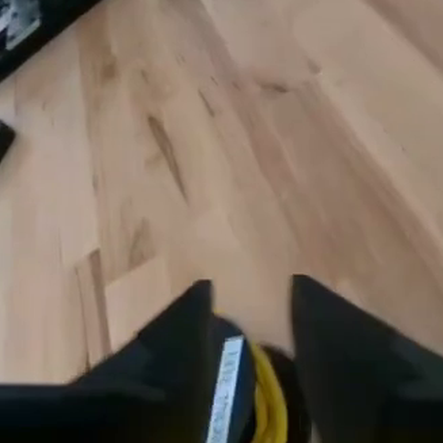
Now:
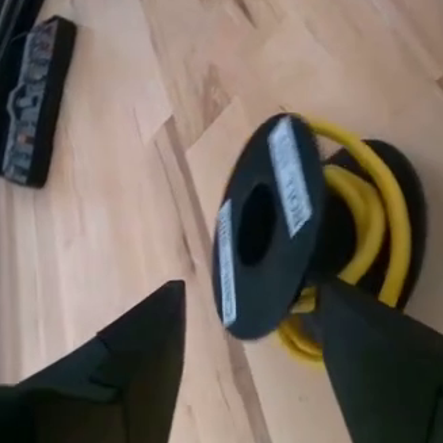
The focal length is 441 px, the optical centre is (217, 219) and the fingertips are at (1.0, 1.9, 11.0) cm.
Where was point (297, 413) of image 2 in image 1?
out of view
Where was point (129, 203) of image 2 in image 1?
[33, 316]
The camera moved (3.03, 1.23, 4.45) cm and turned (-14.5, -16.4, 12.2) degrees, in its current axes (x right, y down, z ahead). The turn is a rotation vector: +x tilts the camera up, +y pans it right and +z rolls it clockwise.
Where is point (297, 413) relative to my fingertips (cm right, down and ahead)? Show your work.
Same point in image 1: out of view, so can't triangulate
Depth ≈ 16.1 cm
Right of the camera = (x - centre x) × depth / focal length = (297 - 217) × 16.1 / 441 = 2.9 cm
Down from the camera = (y - centre y) × depth / focal length = (413 - 219) × 16.1 / 441 = 7.1 cm
From the fingertips = (right, down, depth) - fingertips = (2.9, 7.1, 16.1) - (1.0, 1.9, 11.0) = (1.9, 5.2, 5.1) cm
Between the fingers? no
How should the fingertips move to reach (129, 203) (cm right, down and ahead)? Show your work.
Same point in image 1: (33, 316)
Lens distortion: small
Without the rotation = (33, 316) rotated by (14.5, 16.4, -12.2) degrees = (182, 221)
Disparity in x = 182 - 129 = 53 px
Pixels from centre = 182 - 217 = -35 px
Depth = (focal length × move right - pixels from centre × move ahead) / disparity = (441 × 3.03 - (-35) × 4.45) / 53 = (1336.23 - (-155.75)) / 53 = 1491.98 / 53 = 28.2 cm
Right of the camera = (x - centre x) × depth / focal length = (129 - 217) × 28.2 / 441 = -5.6 cm
Down from the camera = (y - centre y) × depth / focal length = (203 - 219) × 28.2 / 441 = -1.0 cm
From the fingertips = (right, down, depth) - fingertips = (-5.6, -1.0, 28.2) - (1.0, 1.9, 11.0) = (-6.6, -2.9, 17.2) cm
Between the fingers? no
